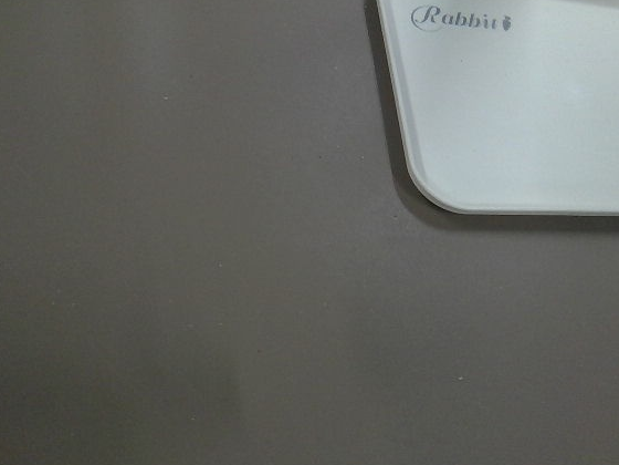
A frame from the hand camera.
- I want the depth gap: how far behind pixel [54, 183] is pixel [467, 177]? Use cm. Reply in plain English.
- 5.5 centimeters farther.
- Looking at this photo, what's the depth of pixel [97, 417]? Use cm. Reply in plain English.
- Roughly 23.4 centimeters from the viewpoint.
- What depth does the camera see pixel [102, 102] at? Use cm. Reply in plain English.
- The camera is 30.5 centimeters from pixel [102, 102].
- What's the camera's distance to pixel [548, 264]? Use cm. Reply in plain English.
- It's about 31.9 centimeters away.
- How far is pixel [373, 210] from where the picture was taken? Use cm. Reply in plain English.
- The depth is 31.0 centimeters.
